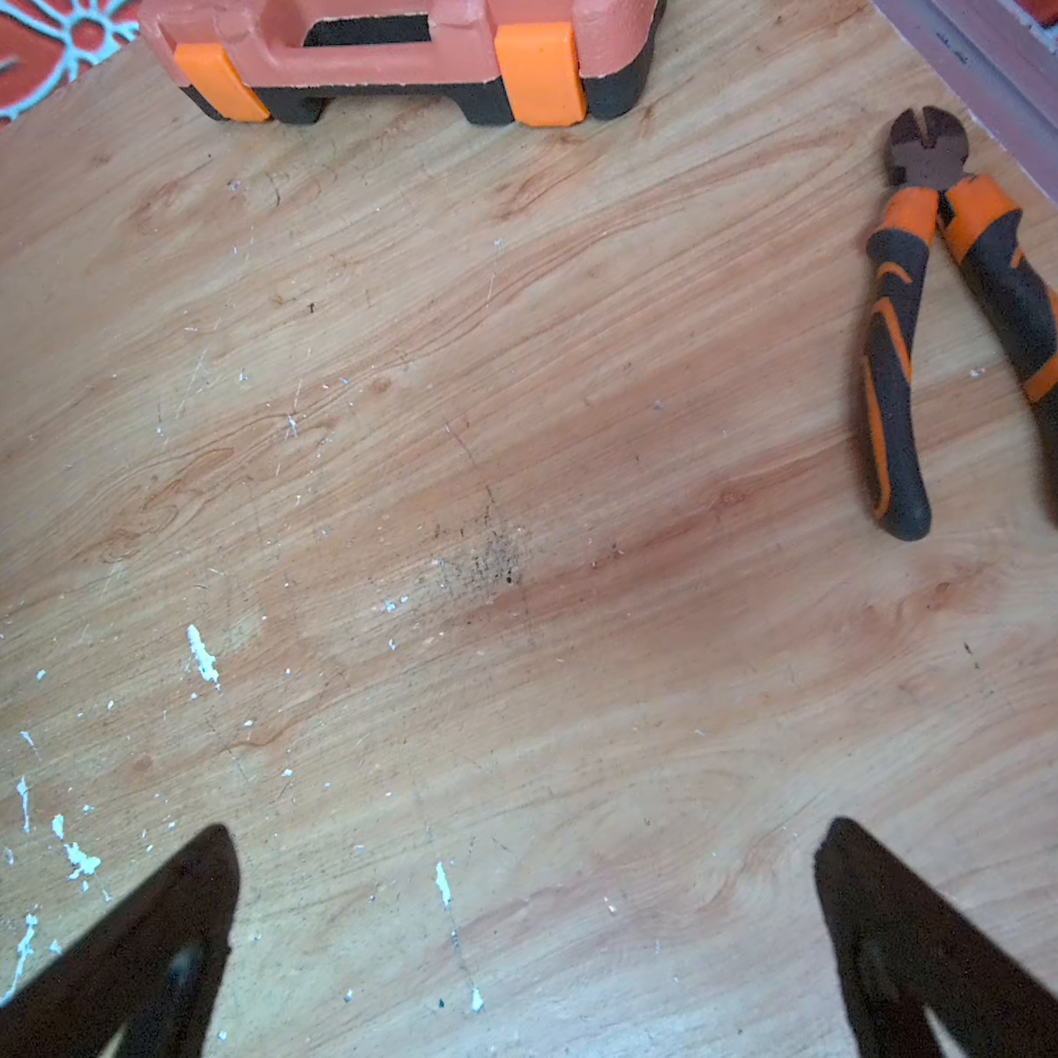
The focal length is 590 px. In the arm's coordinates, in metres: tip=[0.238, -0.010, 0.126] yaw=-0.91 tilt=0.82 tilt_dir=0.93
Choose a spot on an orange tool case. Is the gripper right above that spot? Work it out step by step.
Orange tool case: pixel (528, 60)
Going straight down, the gripper lands at: (628, 788)
Error right in the picture ≈ -0.023 m
Error up in the picture ≈ 0.270 m
Picture right, in the arm's axes = (cos(yaw), sin(yaw)) = (cos(-0.91), sin(-0.91)) = (0.614, -0.790)
Picture up, in the arm's axes = (-sin(yaw), cos(yaw)) = (0.790, 0.614)
Move = error right × picture right + error up × picture up = -0.023 × (0.614, -0.790) + 0.270 × (0.790, 0.614) = (0.199, 0.184) m
Goal = tip + move = (0.238, -0.010) + (0.199, 0.184) = (0.437, 0.174) m
Distance to move = √(0.199² + 0.184²) = 0.271 m
Lined up (within 0.02 m)? 0.271 ≥ 0.02, so no
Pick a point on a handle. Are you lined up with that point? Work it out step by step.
Handle: pixel (1052, 358)
Going straight down, the gripper lands at: (628, 788)
Error right in the picture ≈ 0.142 m
Error up in the picture ≈ 0.122 m
Picture right, in the arm's axes = (cos(yaw), sin(yaw)) = (cos(-0.91), sin(-0.91)) = (0.614, -0.790)
Picture up, in the arm's axes = (-sin(yaw), cos(yaw)) = (0.790, 0.614)
Move = error right × picture right + error up × picture up = 0.142 × (0.614, -0.790) + 0.122 × (0.790, 0.614) = (0.184, -0.037) m
Goal = tip + move = (0.238, -0.010) + (0.184, -0.037) = (0.422, -0.047) m
Distance to move = √(0.184² + (-0.037)²) = 0.188 m
Lined up (within 0.02 m)? 0.188 ≥ 0.02, so no
